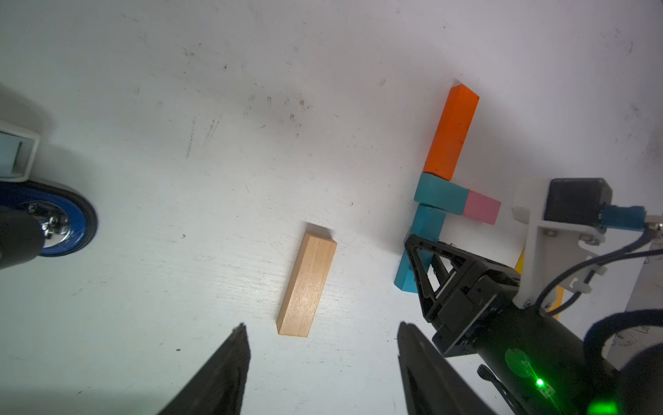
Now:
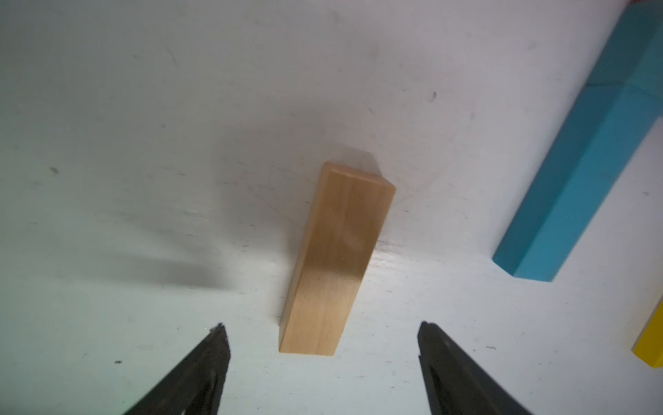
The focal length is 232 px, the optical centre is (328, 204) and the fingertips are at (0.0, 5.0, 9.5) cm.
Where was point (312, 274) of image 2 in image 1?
[298, 288]
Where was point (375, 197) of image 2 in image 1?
[328, 248]
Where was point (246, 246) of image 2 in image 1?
[264, 273]
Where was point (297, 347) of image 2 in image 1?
[288, 331]
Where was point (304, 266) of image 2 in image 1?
[293, 284]
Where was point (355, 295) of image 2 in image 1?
[318, 302]
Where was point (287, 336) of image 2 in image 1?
[283, 324]
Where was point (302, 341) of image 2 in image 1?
[291, 327]
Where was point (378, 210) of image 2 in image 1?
[330, 254]
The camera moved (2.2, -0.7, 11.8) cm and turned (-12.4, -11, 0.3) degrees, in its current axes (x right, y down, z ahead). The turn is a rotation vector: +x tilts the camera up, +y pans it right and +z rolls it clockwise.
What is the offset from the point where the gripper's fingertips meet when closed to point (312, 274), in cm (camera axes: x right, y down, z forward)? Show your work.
Match in image 1: (298, 288)
Lens distortion: small, but non-square pixels can throw off triangulation
Depth ≈ 10.3 cm
Right of the camera ≈ -0.7 cm
Down from the camera ≈ 2.9 cm
From the fingertips = (right, down, depth) − fingertips = (-0.7, 2.9, 10.3) − (0.0, 5.0, 9.5) = (-0.7, -2.1, 0.8) cm
Between the fingers? no
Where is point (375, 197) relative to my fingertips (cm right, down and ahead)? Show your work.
Match in image 1: (328, 248)
Lens distortion: small
With the camera's turn undone = (328, 248) rotated by (12.4, 11, -0.3) degrees = (373, 197)
Disparity in x = 373 − 375 = -2 px, too small to triangulate
Depth ≈ 9.2 cm
Right of the camera = (x − centre x) × depth / focal length = (375 − 328) × 9.2 / 232 = 1.9 cm
Down from the camera = (y − centre y) × depth / focal length = (197 − 204) × 9.2 / 232 = -0.3 cm
From the fingertips = (right, down, depth) − fingertips = (1.9, -0.3, 9.2) − (0.0, 5.0, 9.5) = (1.9, -5.3, -0.3) cm
Between the fingers? no
